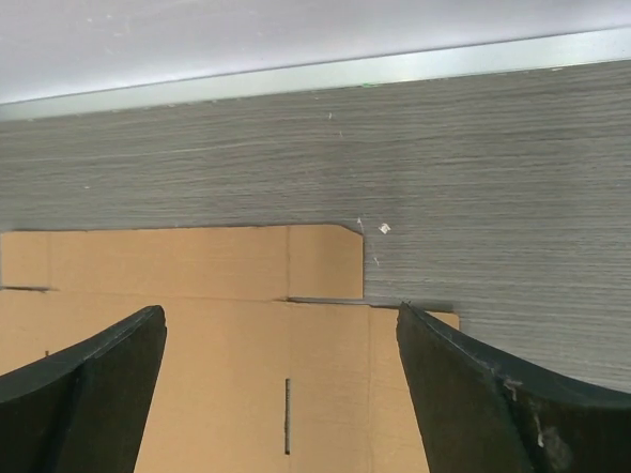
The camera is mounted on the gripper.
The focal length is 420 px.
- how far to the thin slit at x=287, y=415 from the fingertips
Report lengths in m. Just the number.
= 0.209
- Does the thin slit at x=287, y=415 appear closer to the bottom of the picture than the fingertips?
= yes
